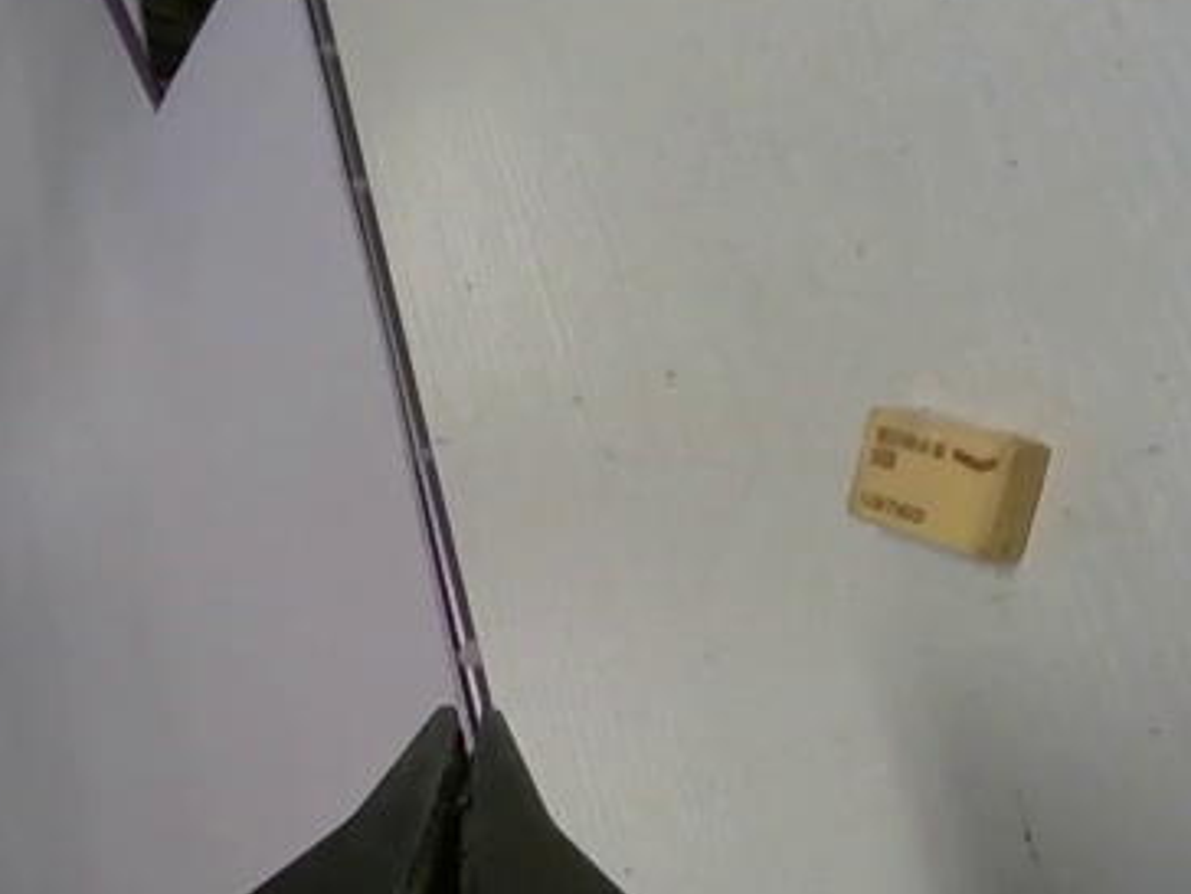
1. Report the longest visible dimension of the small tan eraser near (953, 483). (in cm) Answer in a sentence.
It's about 3.4 centimeters long.
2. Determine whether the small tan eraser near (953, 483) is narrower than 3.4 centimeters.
yes
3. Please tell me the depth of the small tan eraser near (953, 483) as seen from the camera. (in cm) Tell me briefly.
Roughly 23.3 centimeters.
